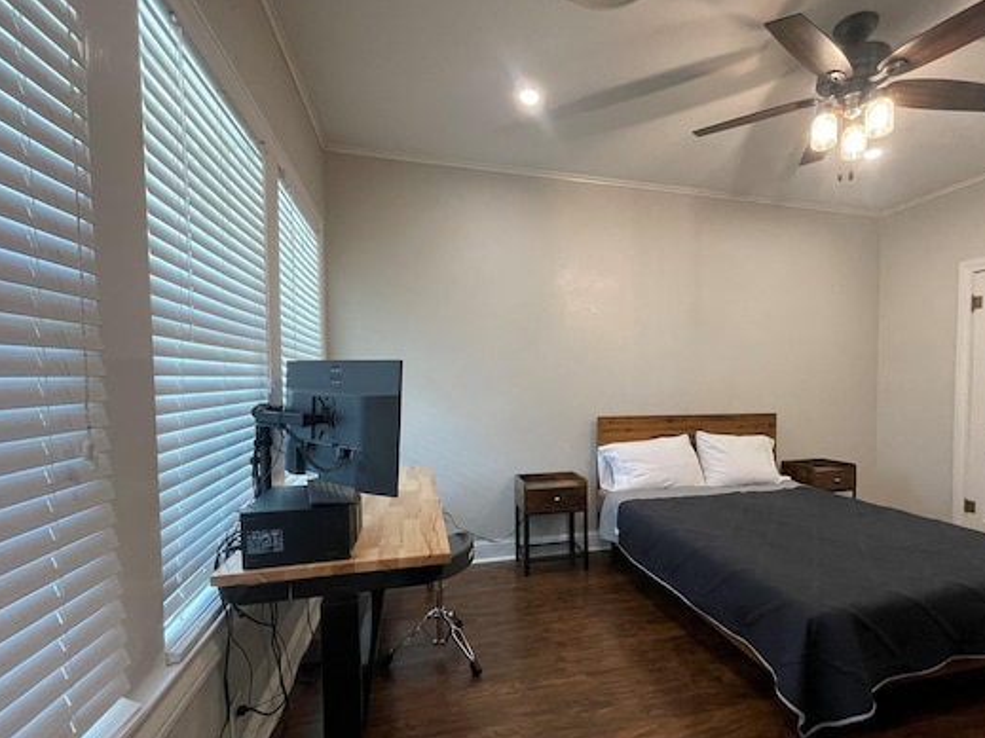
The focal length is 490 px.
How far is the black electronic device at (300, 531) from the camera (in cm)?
131.0
